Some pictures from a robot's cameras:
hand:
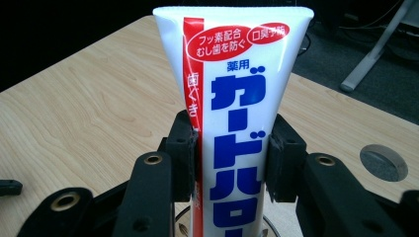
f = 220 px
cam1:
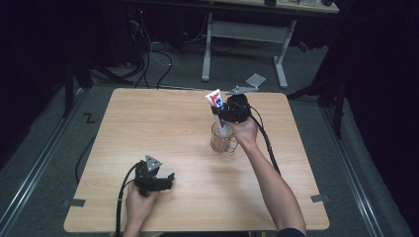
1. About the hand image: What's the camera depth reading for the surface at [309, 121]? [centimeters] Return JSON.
{"value_cm": 30.3}
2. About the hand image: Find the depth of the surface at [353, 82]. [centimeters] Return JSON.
{"value_cm": 119.0}
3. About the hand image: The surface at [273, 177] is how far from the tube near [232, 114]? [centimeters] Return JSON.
{"value_cm": 2.8}
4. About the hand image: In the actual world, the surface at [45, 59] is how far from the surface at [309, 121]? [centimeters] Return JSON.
{"value_cm": 64.0}
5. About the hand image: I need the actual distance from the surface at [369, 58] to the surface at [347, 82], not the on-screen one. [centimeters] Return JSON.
{"value_cm": 28.6}
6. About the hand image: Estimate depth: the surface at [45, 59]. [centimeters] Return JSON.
{"value_cm": 55.5}
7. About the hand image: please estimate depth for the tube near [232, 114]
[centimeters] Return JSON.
{"value_cm": 7.8}
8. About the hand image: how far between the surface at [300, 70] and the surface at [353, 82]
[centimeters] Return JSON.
{"value_cm": 28.7}
